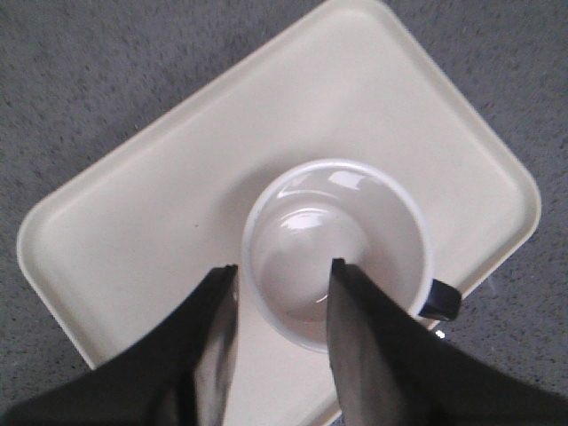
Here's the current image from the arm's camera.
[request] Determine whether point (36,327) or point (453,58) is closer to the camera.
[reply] point (36,327)
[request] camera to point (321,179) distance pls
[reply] 24.0 centimetres
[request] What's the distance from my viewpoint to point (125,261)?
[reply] 28.4 centimetres
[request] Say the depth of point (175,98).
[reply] 31.2 centimetres
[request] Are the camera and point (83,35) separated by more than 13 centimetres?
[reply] yes
